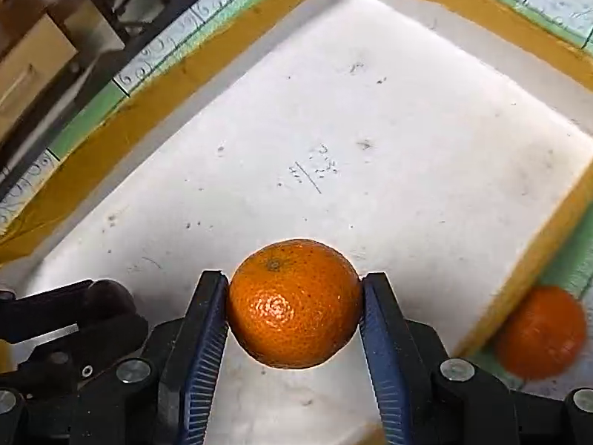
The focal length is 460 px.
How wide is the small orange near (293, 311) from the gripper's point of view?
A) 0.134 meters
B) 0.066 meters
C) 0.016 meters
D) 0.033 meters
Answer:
D
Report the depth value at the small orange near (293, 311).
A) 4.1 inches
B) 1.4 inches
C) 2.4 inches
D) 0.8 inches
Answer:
A
